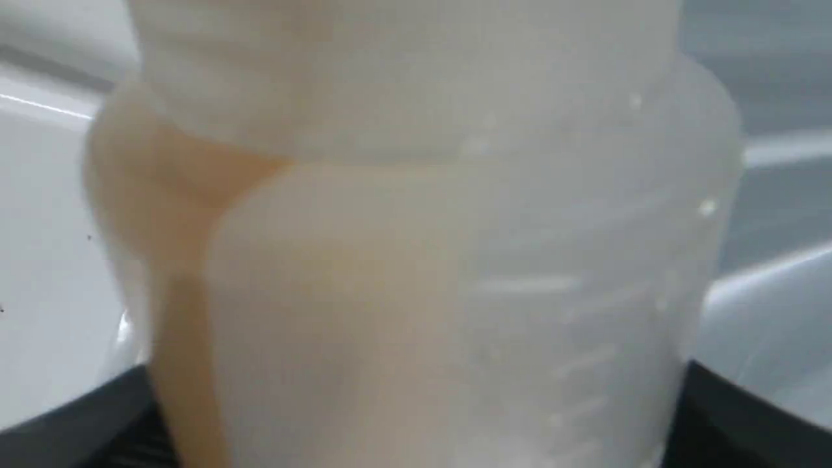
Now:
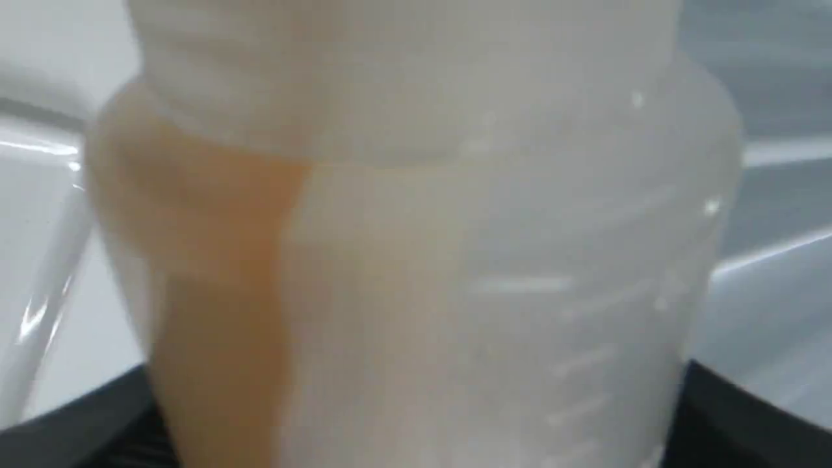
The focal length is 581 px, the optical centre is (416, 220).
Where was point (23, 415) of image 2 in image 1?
hidden
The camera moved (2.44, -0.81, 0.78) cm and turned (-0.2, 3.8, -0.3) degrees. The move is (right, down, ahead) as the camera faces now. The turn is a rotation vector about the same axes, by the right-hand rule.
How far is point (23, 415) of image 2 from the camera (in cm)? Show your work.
Match in image 1: hidden, so can't triangulate
Depth ≈ 33.5 cm
